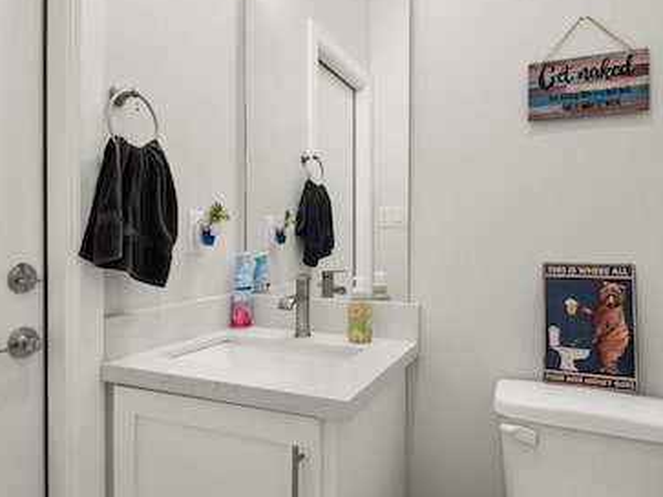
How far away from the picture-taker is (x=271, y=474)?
1.05m

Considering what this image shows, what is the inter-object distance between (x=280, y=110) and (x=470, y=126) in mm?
629

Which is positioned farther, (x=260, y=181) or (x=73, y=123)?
(x=260, y=181)

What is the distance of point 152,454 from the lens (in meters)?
1.19

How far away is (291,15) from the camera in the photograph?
64.6 inches

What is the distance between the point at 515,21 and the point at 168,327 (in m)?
1.26

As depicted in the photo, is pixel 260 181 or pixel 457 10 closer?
pixel 457 10

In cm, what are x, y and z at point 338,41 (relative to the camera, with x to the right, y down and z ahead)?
(2, -65, 157)

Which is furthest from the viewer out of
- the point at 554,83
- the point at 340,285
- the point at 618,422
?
the point at 340,285

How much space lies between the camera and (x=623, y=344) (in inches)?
50.8

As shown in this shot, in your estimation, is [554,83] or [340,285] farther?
[340,285]

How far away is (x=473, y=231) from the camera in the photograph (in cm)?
144

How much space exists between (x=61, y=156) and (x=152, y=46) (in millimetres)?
417

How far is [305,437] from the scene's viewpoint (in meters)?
1.02

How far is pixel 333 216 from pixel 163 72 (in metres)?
0.66

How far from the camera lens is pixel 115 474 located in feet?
4.09

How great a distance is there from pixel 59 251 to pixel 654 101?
4.79ft

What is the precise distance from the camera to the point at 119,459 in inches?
48.7

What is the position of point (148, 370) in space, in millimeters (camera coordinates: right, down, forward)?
(-420, 275, 1180)

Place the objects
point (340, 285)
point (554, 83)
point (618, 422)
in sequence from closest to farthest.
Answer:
point (618, 422) → point (554, 83) → point (340, 285)

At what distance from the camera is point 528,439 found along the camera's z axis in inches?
46.5

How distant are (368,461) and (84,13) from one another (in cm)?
120

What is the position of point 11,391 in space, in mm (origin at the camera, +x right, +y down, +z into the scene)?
(-713, 316, 1138)
